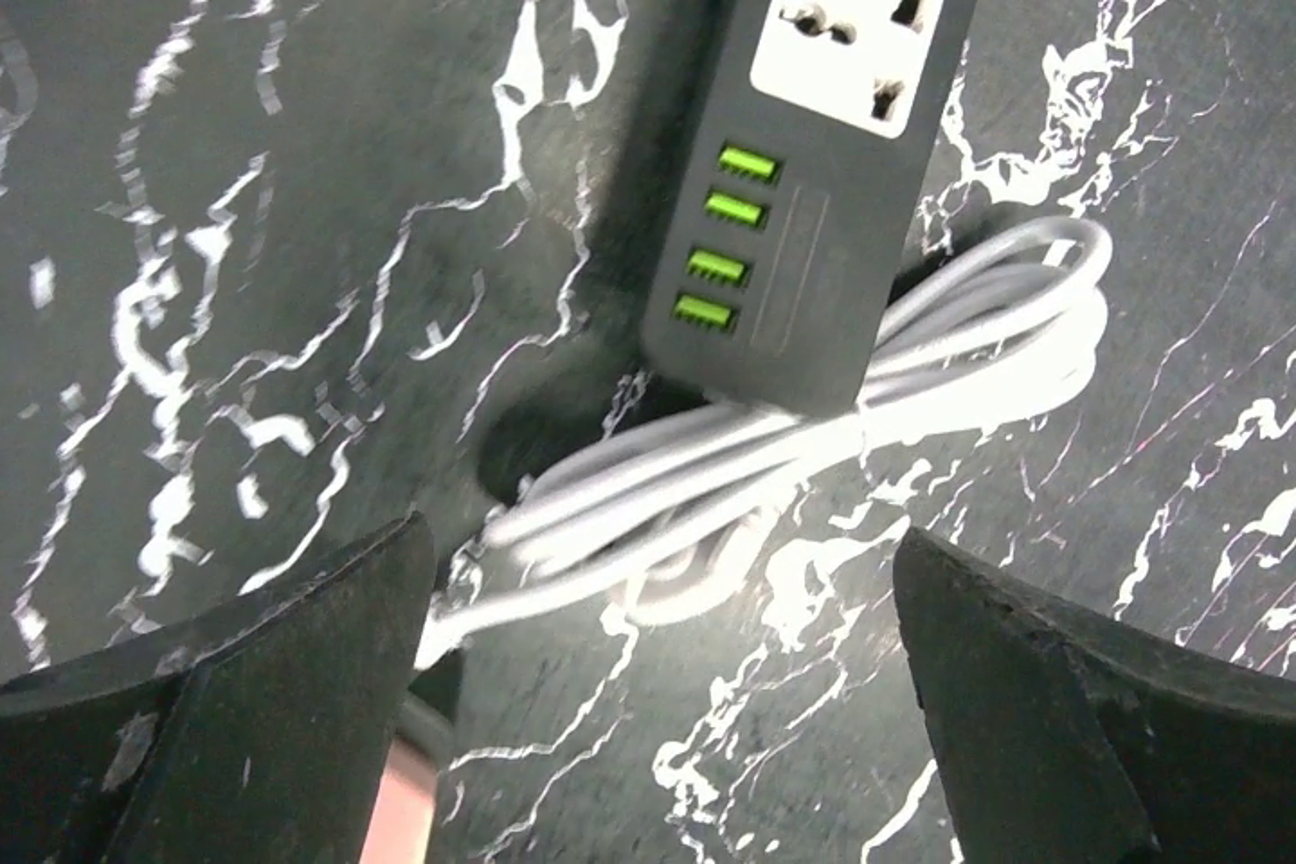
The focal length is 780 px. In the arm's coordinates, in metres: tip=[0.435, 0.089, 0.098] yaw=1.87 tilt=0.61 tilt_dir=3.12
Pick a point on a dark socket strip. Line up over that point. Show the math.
Dark socket strip: pixel (803, 198)
Spot straight below the gripper: (625, 465)
Error right in the image ≈ 0.036 m
Error up in the image ≈ 0.061 m
Image right, in the arm's axes = (cos(yaw), sin(yaw)) = (cos(1.87), sin(1.87)) = (-0.295, 0.956)
Image up, in the arm's axes = (-sin(yaw), cos(yaw)) = (-0.956, -0.295)
Move = error right * image right + error up * image up = 0.036 * (-0.295, 0.956) + 0.061 * (-0.956, -0.295) = (-0.069, 0.016) m
Target = tip + move = (0.435, 0.089) + (-0.069, 0.016) = (0.366, 0.105) m
Length of the move = sqrt((-0.069)^2 + 0.016^2) = 0.071 m
Lined up to begin with (within 0.02 m)? 0.071 >= 0.02, so no
